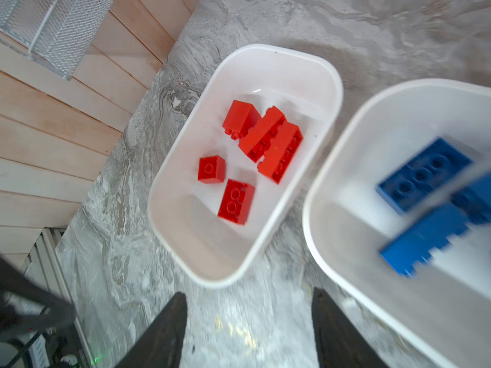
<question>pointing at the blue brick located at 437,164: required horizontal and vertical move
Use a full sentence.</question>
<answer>To face the blue brick located at 437,164 head-on, the hand should translate 6.7in to the right and 0.8in up.</answer>
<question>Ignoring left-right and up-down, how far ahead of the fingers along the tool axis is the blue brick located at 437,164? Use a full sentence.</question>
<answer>Moving straight along its axis, the tool tip reaches the level of the blue brick located at 437,164 after 4.1in.</answer>
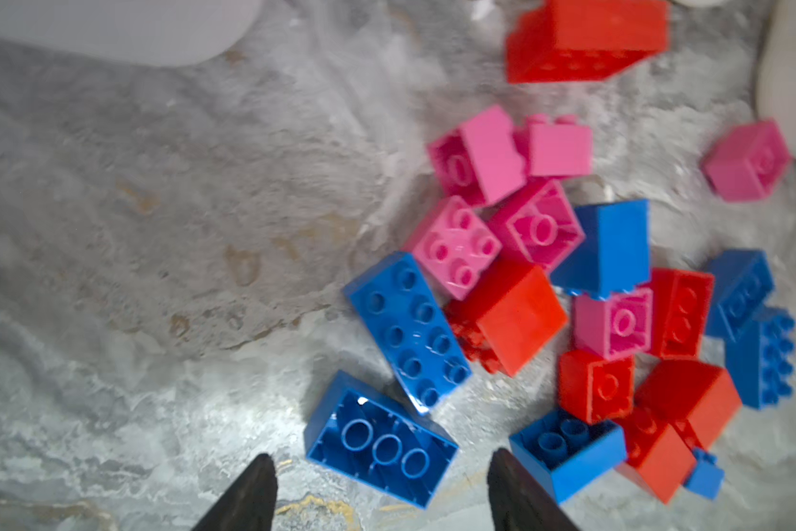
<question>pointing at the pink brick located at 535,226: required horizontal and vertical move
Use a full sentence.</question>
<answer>To face the pink brick located at 535,226 head-on, the hand should translate 3.1in to the right and 1.6in up.</answer>
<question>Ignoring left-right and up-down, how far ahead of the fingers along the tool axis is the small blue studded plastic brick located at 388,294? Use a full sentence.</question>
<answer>Moving straight along its axis, the tool tip reaches the level of the small blue studded plastic brick located at 388,294 after 2.3in.</answer>
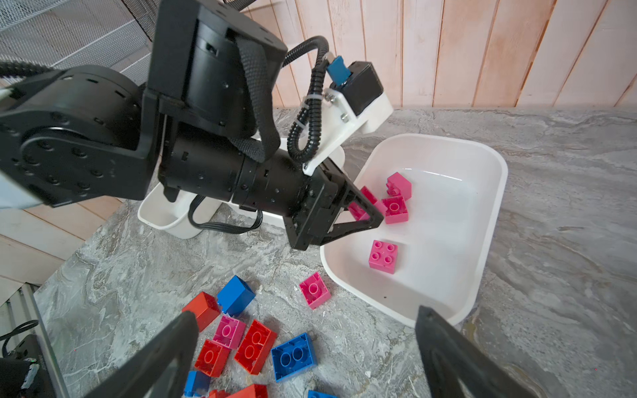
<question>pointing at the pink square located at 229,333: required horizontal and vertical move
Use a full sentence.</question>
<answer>To face the pink square located at 229,333 head-on, the hand should translate 3.8in to the left and 8.2in down.</answer>
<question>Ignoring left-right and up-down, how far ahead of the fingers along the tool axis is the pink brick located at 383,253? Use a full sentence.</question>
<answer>Moving straight along its axis, the tool tip reaches the level of the pink brick located at 383,253 after 6.7in.</answer>
